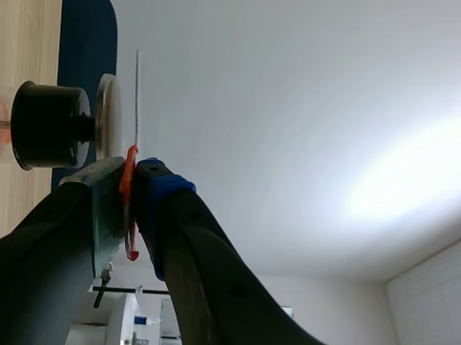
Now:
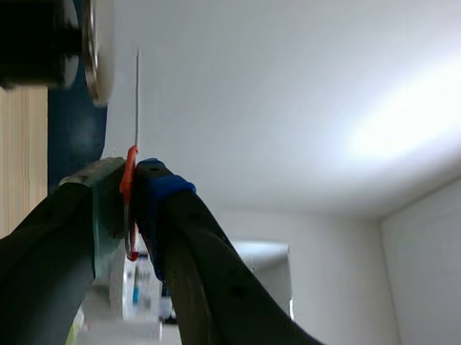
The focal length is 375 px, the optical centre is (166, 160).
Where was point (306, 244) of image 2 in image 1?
[311, 308]
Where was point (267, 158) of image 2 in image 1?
[267, 219]
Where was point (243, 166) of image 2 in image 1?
[243, 226]
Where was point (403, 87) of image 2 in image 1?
[395, 148]
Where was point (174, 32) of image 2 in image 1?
[173, 98]
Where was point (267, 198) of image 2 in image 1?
[268, 260]
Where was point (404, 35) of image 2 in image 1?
[391, 100]
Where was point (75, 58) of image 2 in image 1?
[87, 143]
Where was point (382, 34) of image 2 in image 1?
[370, 100]
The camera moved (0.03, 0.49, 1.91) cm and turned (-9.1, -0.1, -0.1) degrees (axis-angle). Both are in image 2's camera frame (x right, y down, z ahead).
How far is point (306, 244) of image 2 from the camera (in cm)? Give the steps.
In image 1: (311, 308)
Lens distortion: small
Corrected for the turn = (311, 308) rotated by (9.1, 0.1, 0.1) degrees = (305, 243)
Shift in x = 305 - 306 = -1 px, too small to triangulate
Depth ≈ 256.4 cm
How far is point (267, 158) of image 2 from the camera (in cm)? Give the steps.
In image 1: (267, 219)
Lens distortion: small
Corrected for the turn = (267, 219) rotated by (9.1, 0.1, 0.1) degrees = (266, 159)
Shift in x = 266 - 267 = -1 px, too small to triangulate
Depth ≈ 193.9 cm
